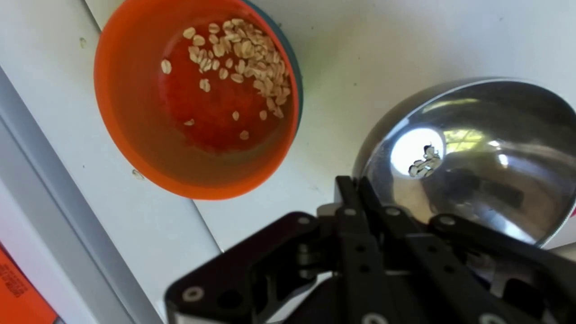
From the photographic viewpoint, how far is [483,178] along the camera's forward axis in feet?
0.624

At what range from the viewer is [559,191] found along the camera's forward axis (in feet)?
0.551

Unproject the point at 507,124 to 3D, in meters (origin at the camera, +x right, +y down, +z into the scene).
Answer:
(0.113, -0.020, 0.172)

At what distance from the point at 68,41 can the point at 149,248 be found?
17.6 cm

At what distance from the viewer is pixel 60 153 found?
0.269 m

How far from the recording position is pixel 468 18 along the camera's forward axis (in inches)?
8.07

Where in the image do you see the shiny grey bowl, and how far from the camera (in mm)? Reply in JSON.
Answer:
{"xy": [504, 180], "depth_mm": 184}

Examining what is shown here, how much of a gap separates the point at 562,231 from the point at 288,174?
0.210 meters

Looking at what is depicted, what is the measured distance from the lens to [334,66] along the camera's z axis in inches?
8.76

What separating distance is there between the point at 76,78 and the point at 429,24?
10.00 inches

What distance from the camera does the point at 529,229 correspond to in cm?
17.8

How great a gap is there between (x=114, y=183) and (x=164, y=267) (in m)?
0.086

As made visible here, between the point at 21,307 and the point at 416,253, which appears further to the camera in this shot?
the point at 21,307

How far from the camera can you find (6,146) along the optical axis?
11.79 inches

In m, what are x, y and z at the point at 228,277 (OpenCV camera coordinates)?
(-0.017, 0.032, 0.091)

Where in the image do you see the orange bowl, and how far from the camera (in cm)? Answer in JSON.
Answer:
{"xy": [135, 148], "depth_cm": 20.2}

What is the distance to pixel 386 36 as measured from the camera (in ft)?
0.699

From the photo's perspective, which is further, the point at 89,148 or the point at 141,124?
the point at 89,148

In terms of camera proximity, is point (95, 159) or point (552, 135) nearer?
point (552, 135)
